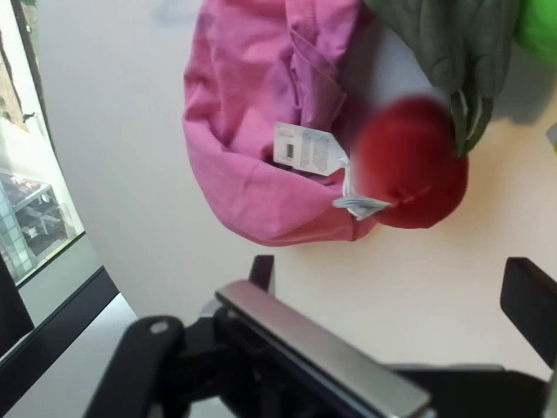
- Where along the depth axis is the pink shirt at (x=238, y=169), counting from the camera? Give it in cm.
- 30.3 cm.
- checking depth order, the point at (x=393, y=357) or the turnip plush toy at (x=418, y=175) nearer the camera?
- The turnip plush toy at (x=418, y=175).
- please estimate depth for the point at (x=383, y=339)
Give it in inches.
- 17.4 in.
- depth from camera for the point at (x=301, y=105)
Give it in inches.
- 10.6 in.
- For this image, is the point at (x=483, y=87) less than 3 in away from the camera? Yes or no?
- No.
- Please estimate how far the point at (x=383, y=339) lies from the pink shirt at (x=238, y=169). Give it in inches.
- 10.1 in.
